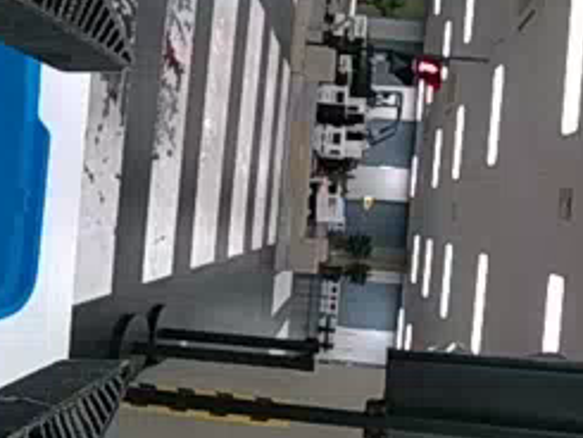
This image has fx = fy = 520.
the spot at pixel <562, 70> vs the spot at pixel <389, 282> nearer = The spot at pixel <562, 70>.
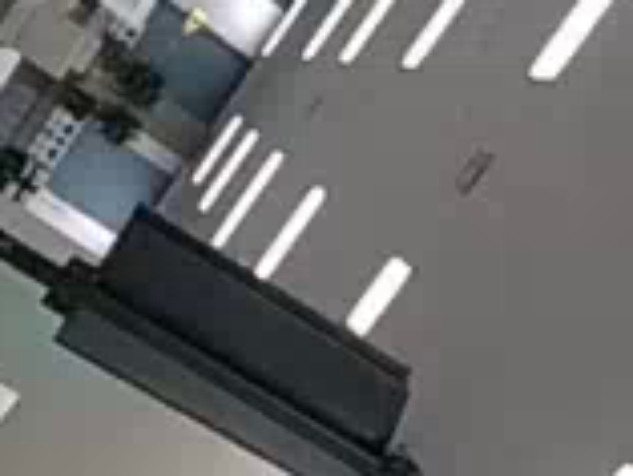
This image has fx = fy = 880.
the spot at pixel <433, 413> vs the spot at pixel <530, 18> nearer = The spot at pixel <433, 413>.
